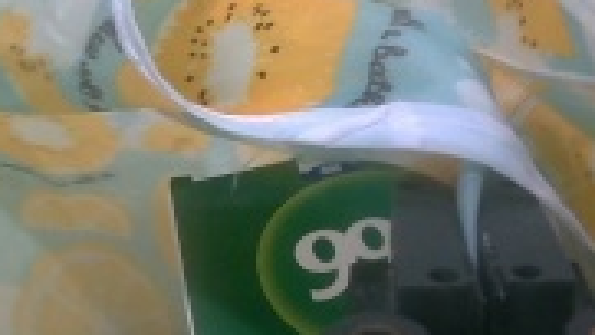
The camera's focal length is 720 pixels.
[request] What's the z-distance of the spot at pixel (77, 293) from the camera? (Unit: centimetres)
[reply] around 18.0 cm
[request] What depth would a depth sensor at the camera report for the spot at pixel (162, 251)? (Unit: centimetres)
[reply] around 17.3 cm
[request] how far between the spot at pixel (162, 251) and the spot at pixel (195, 159)
(Unit: centimetres)
[reply] around 2.3 cm
[request] At what distance from the camera does the spot at pixel (103, 290) appear? (Unit: centimetres)
[reply] around 17.8 cm
[request] Estimate the distance from the camera to the spot at pixel (166, 218). (Unit: centimetres)
[reply] around 17.3 cm
[request] Depth to the spot at pixel (195, 159), please. (Unit: centimetres)
[reply] around 16.9 cm
[request] From where this photo was taken, how far away is the spot at pixel (336, 284)? (Unit: centimetres)
[reply] around 16.1 cm
